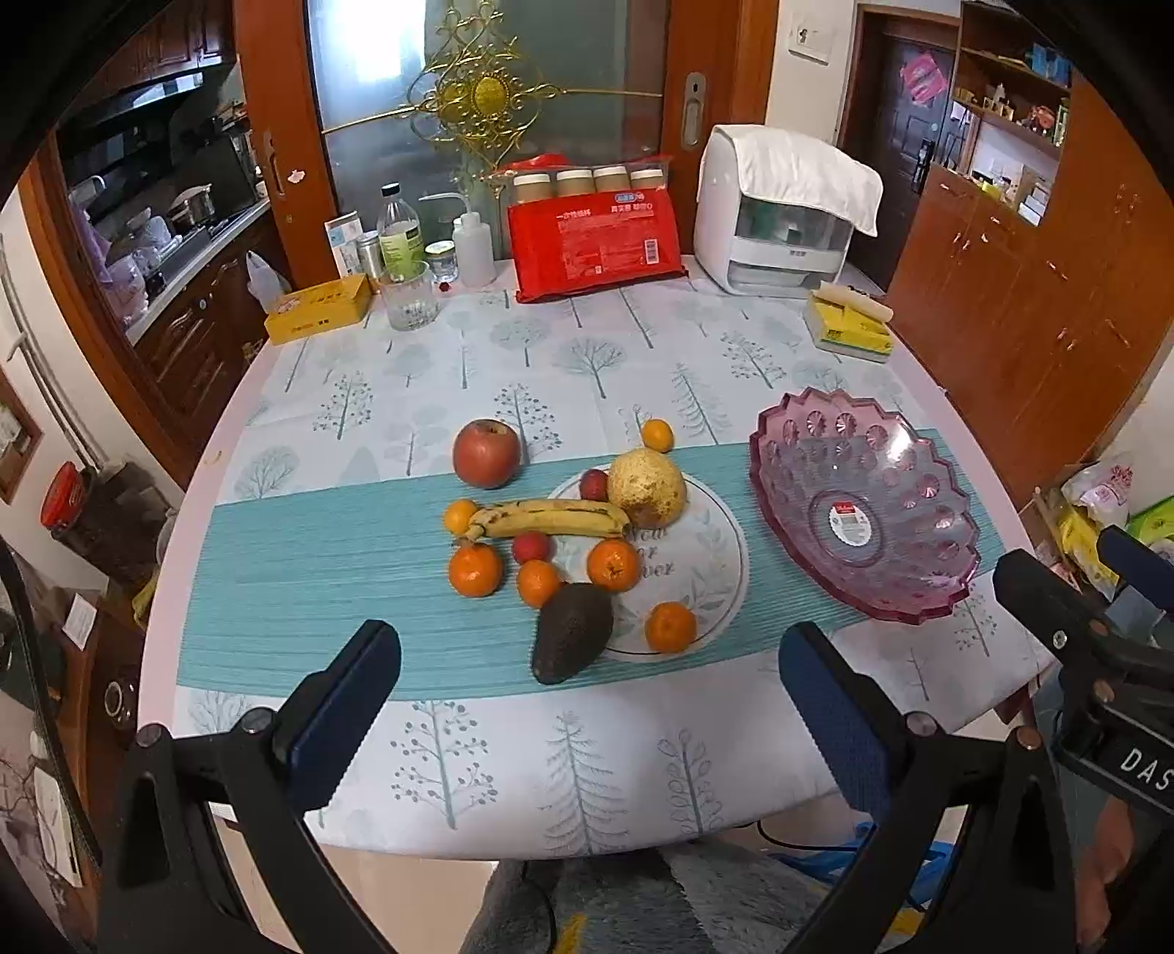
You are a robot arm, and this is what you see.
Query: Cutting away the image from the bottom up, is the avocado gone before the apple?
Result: Yes.
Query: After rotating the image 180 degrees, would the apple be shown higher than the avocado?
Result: No.
